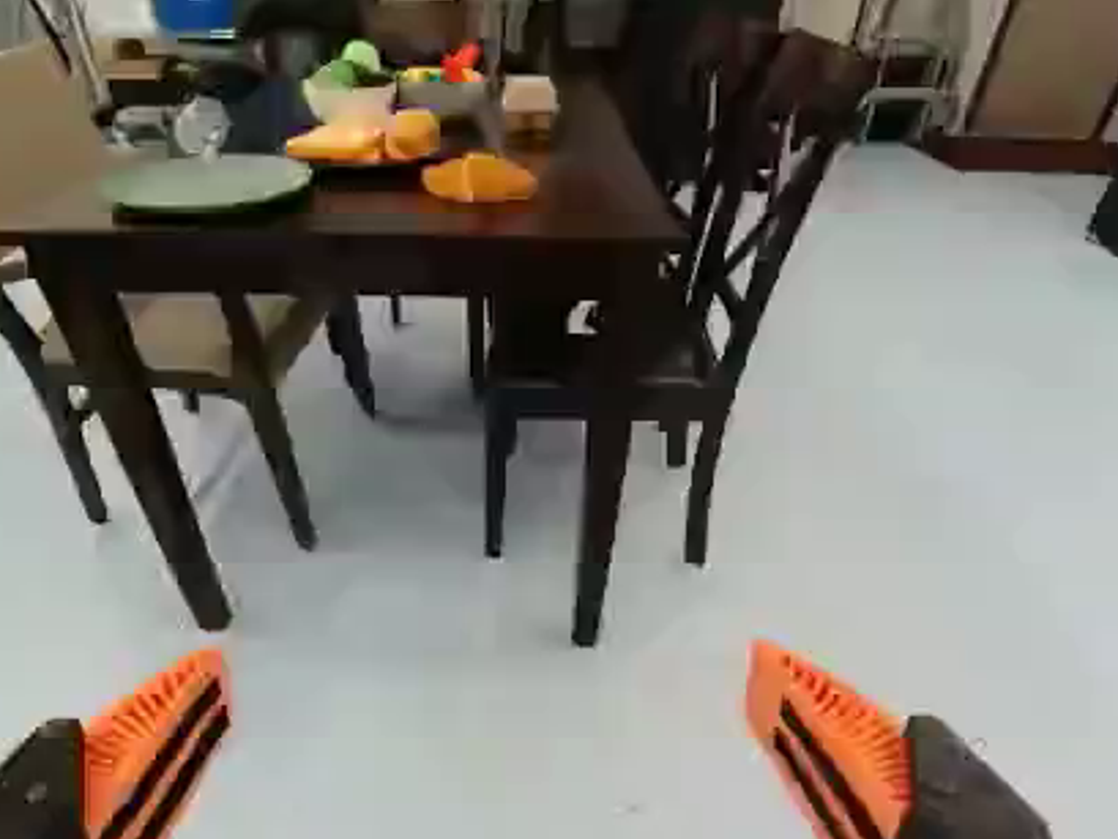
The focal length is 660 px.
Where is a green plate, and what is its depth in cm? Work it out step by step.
Location: (179, 187)
Opposite edges: (102, 190), (310, 181)
Span in the image = √((310 − 102)² + (190 − 181)²) = 208 px
Actual span ≈ 24.8 cm
Distance from the camera = focal length × actual span / span in the image = 660 × 24.8 / 208 = 78.7 cm
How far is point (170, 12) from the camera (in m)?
3.580
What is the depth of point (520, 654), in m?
1.167
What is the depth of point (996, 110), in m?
4.157
